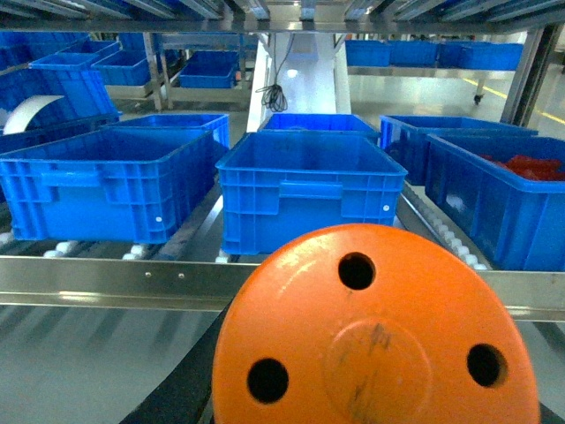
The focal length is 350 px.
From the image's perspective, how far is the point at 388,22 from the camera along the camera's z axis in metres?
1.188

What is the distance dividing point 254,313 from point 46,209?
737 millimetres

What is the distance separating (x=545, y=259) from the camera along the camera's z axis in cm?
61.6

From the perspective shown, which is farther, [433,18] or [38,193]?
[433,18]

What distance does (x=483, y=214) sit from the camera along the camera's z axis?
0.693m

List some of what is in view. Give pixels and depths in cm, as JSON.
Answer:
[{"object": "orange cap", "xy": [375, 339], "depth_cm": 6.9}]

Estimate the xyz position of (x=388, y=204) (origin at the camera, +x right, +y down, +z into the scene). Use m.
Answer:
(0.173, -0.027, 0.609)

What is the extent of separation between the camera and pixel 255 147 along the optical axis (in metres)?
0.977

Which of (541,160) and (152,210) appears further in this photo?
(541,160)

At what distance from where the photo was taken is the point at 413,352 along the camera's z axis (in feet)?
0.222

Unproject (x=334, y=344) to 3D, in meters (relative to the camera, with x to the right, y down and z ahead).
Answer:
(0.009, 0.024, 0.069)

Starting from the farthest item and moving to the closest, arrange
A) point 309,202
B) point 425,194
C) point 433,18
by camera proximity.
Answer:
point 433,18 > point 425,194 > point 309,202

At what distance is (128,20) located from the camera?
120.9 centimetres

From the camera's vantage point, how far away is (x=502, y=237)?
2.030 ft

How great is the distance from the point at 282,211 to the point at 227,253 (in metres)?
0.131

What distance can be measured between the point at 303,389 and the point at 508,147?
1126 mm

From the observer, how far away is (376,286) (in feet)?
0.239

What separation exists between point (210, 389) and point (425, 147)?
1030mm
